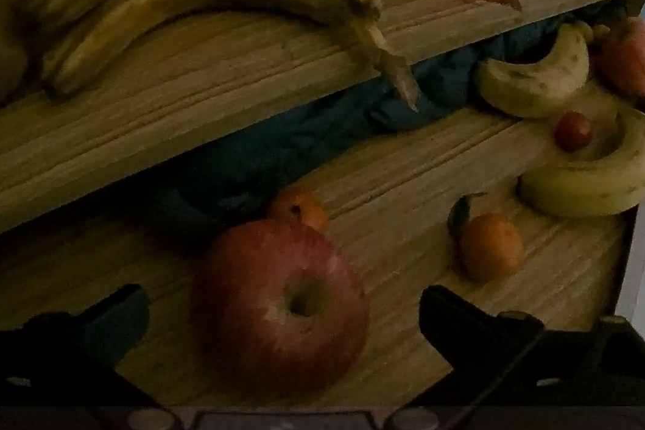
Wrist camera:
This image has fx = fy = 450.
Would choosing the big red apple seen at (280, 306) be an error if the request was for whichever of the big red apple seen at (280, 306) and the pinkish apple seen at (636, 55) is further left in the image? No.
Rebuilding this photo as paper cutout layers, should the pinkish apple seen at (636, 55) be placed behind the big red apple seen at (280, 306)? Yes.
After mirroring the image left-to-right, would the pinkish apple seen at (636, 55) sit to the left or right of the big red apple seen at (280, 306)? Left.
If a flash went off at the camera, which object would its light reach first, the big red apple seen at (280, 306) or the pinkish apple seen at (636, 55)? The big red apple.
